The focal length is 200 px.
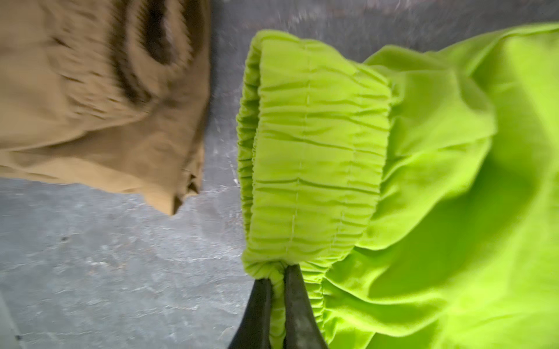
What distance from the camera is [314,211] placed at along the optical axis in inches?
3.07

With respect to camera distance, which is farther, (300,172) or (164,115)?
(164,115)

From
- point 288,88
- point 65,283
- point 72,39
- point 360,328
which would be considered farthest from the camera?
point 65,283

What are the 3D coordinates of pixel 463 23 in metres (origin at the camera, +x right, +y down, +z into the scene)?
(0.104, -0.076, 0.110)

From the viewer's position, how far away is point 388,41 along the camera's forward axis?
116mm

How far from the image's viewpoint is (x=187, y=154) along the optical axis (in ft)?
0.40

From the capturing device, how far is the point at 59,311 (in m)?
0.21

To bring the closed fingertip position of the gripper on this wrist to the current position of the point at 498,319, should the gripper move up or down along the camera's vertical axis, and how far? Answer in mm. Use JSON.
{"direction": "down", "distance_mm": 39}

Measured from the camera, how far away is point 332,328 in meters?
0.13

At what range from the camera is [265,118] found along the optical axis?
72 millimetres

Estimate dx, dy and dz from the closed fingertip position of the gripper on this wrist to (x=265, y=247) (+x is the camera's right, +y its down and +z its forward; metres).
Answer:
(-0.005, -0.021, -0.016)

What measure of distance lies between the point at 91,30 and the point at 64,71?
0.095 ft

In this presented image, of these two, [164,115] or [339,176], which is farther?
[164,115]

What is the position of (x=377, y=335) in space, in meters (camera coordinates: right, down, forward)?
(0.068, 0.110, 0.136)

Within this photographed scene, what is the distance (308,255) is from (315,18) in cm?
12.2

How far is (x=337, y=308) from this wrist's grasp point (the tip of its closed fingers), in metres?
0.06

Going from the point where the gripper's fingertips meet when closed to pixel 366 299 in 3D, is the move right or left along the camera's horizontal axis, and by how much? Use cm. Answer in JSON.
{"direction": "right", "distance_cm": 5.3}

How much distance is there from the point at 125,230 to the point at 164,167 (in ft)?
0.35

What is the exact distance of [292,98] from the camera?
7.1 cm

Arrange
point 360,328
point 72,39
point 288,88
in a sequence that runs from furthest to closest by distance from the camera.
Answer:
1. point 360,328
2. point 72,39
3. point 288,88

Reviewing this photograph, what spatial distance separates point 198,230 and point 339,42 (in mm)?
168

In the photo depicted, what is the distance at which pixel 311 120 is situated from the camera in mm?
72

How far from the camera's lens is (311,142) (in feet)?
0.24

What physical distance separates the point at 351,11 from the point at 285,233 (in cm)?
12.1

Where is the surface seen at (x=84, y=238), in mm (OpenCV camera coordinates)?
(-180, 62, 181)

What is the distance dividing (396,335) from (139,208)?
8.09 inches
